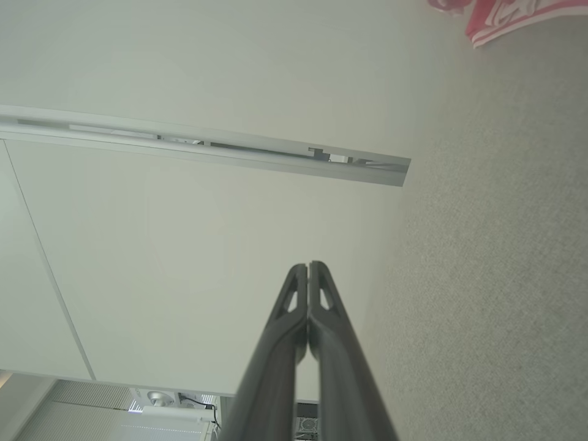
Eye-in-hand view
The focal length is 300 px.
<question>Need the closer of the spot at pixel [258, 90] and the spot at pixel [33, 337] to the camera.</question>
<answer>the spot at pixel [258, 90]</answer>
<question>Need the closer of the spot at pixel [376, 349] and the spot at pixel [389, 141] to the camera.</question>
<answer>the spot at pixel [376, 349]</answer>
<question>Need the closer of the spot at pixel [387, 358] and the spot at pixel [166, 253] to the camera.</question>
<answer>the spot at pixel [387, 358]</answer>
<question>How far is the spot at pixel [166, 253] away from the spot at pixel [387, 358]?</question>
<answer>73.5 cm</answer>
<question>the spot at pixel [127, 98] further than 100 cm from cam</question>
<answer>no</answer>
<question>If you stretched a string from the spot at pixel [376, 349] straight to the spot at pixel [127, 98], how long would it be?</question>
<answer>74.5 cm</answer>
<question>I'm wondering how far the spot at pixel [389, 141] is from the spot at pixel [33, 337].</question>
<answer>139.4 cm</answer>
